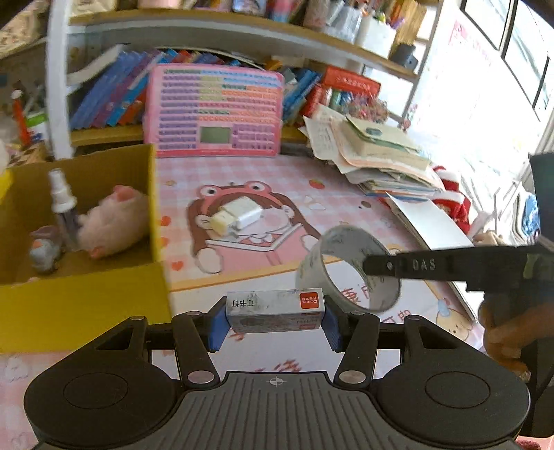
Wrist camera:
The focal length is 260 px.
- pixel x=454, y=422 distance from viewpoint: 0.036 m
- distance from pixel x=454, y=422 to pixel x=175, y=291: 0.299 m
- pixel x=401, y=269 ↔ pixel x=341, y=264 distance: 0.224 m
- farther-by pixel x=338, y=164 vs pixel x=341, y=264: 0.134 m
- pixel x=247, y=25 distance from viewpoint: 0.468 m
